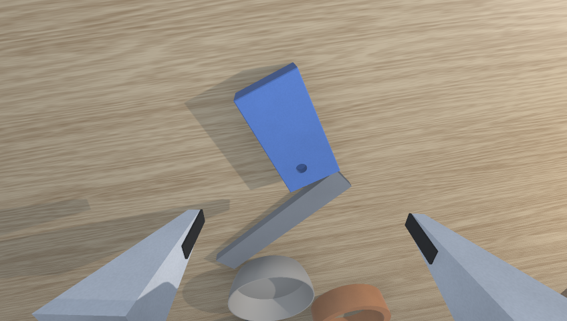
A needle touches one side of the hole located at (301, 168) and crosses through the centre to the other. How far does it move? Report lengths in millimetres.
7

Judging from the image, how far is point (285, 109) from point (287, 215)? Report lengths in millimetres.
91

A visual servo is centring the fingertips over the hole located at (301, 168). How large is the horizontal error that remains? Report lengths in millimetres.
10

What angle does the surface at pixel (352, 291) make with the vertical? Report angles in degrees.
0

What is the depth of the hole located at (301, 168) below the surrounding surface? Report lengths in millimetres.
5

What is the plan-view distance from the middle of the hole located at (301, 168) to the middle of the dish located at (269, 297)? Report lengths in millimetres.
147

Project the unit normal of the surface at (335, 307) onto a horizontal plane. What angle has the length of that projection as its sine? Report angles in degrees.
90

